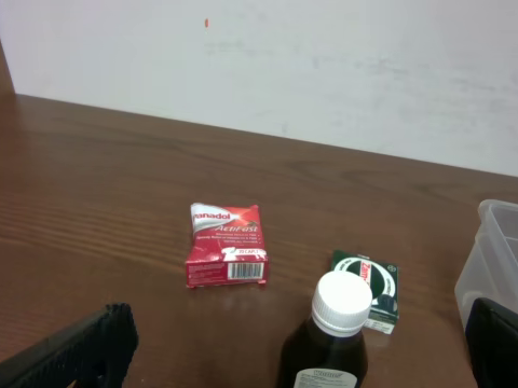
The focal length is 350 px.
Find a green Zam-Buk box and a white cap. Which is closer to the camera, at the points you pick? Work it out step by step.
Green Zam-Buk box: at (378, 273), depth: about 31.8 cm
White cap: at (341, 302), depth: about 17.5 cm
Comparison: 17.5 < 31.8
Answer: white cap
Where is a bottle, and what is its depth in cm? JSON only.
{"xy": [323, 354], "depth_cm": 18.7}
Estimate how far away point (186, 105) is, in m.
0.599
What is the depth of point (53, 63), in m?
0.586
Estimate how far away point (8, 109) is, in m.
0.576
